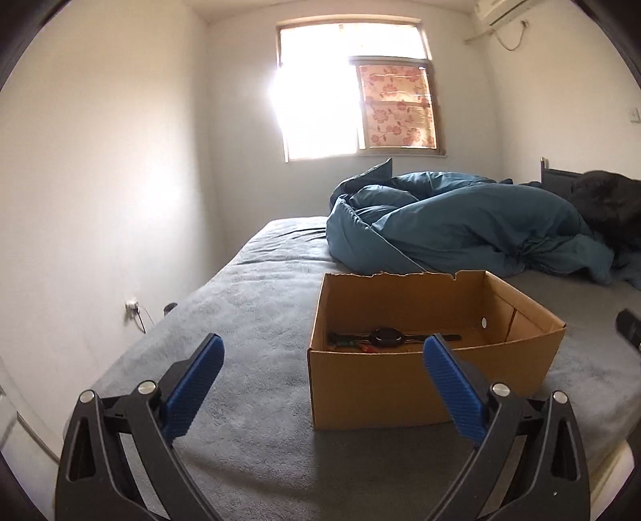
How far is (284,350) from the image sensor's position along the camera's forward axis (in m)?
0.368

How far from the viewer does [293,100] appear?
1.752 metres

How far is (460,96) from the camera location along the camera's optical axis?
1562mm

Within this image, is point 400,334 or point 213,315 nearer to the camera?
point 400,334

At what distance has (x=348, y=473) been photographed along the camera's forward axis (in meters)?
0.169

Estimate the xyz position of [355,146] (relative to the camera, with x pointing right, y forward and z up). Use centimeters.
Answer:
(29.9, 189.8, 105.2)

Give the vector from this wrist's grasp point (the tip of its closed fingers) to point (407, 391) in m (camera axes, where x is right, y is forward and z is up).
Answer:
(0.080, 0.066, -0.077)

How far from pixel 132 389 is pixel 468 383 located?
39.5cm

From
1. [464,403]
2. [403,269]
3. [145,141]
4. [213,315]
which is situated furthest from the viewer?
[145,141]

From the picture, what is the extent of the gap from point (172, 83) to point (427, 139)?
2164mm

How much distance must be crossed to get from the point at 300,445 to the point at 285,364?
14.1 cm

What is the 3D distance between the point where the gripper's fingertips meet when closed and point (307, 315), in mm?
345

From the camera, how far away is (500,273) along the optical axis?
0.607 meters

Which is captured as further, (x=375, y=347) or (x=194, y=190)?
(x=194, y=190)

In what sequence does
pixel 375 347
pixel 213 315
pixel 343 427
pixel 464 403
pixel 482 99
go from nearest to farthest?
1. pixel 464 403
2. pixel 343 427
3. pixel 375 347
4. pixel 213 315
5. pixel 482 99

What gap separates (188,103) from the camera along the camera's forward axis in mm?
1421

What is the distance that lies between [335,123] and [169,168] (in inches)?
54.12

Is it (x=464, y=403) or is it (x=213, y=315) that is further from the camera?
(x=213, y=315)

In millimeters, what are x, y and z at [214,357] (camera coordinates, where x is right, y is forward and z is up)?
(-47, 96, -38)

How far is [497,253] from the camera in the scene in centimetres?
60.8

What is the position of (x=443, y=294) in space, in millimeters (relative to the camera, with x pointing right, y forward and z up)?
(209, 383, -42)

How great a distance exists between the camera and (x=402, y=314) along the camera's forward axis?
0.399 meters

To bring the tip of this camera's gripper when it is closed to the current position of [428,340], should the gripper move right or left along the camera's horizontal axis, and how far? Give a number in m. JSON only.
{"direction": "right", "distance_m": 0.050}

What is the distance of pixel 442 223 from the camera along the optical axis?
23.90 inches

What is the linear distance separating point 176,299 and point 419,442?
1.616 m

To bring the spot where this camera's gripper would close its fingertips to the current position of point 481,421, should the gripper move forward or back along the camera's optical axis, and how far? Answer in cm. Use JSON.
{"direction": "back", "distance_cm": 7.7}

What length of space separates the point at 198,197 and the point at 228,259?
0.690 m
